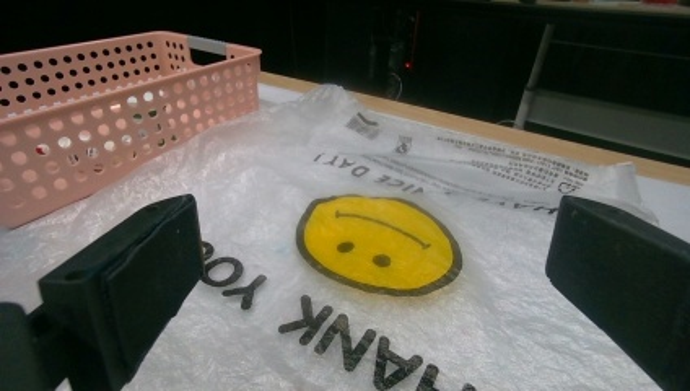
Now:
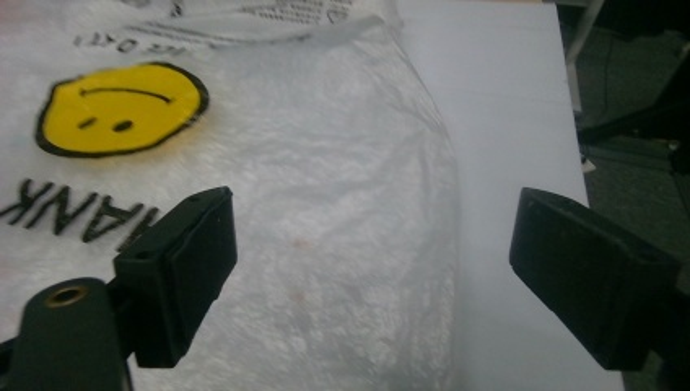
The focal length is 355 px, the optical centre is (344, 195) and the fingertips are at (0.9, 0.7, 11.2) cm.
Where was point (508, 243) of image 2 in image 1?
out of view
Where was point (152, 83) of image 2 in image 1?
[404, 222]
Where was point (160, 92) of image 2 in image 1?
[413, 233]
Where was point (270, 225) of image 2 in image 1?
out of view
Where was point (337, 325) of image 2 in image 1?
out of view
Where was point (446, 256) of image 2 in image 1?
out of view
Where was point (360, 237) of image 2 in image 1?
out of view
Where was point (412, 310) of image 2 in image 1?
out of view
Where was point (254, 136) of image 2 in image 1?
[517, 306]
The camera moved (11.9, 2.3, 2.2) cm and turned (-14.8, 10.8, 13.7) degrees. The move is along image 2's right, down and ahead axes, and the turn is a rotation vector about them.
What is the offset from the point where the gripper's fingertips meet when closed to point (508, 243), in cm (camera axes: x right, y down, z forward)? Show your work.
Same point in image 1: out of view, so can't triangulate
Estimated depth ~ 15.2 cm
Right of the camera = (x - centre x) * depth / focal length = (508 - 344) * 15.2 / 355 = 7.0 cm
Down from the camera = (y - centre y) * depth / focal length = (243 - 195) * 15.2 / 355 = 2.1 cm
From the fingertips = (right, down, depth) - fingertips = (7.0, 2.1, 15.2) - (0.9, 0.7, 11.2) = (6.1, 1.4, 4.0) cm
Between the fingers? no
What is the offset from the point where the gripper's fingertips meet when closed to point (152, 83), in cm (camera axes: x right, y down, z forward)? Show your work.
Same point in image 1: (404, 222)
Lens distortion: small
Without the rotation = (404, 222) rotated by (14.8, -10.8, -13.7) degrees = (331, 123)
Disparity in x = 331 - 152 = 179 px
Pixels from centre = 331 - 344 = -13 px
Depth = (focal length * move right - pixels from centre * move ahead) / disparity = (355 * 11.9 - (-13) * 2.2) / 179 = (4224.5 - (-28.6)) / 179 = 4253.1 / 179 = 23.8 cm
Right of the camera = (x - centre x) * depth / focal length = (152 - 344) * 23.8 / 355 = -12.9 cm
Down from the camera = (y - centre y) * depth / focal length = (83 - 195) * 23.8 / 355 = -7.5 cm
From the fingertips = (right, down, depth) - fingertips = (-12.9, -7.5, 23.8) - (0.9, 0.7, 11.2) = (-13.8, -8.2, 12.6) cm
Between the fingers? no
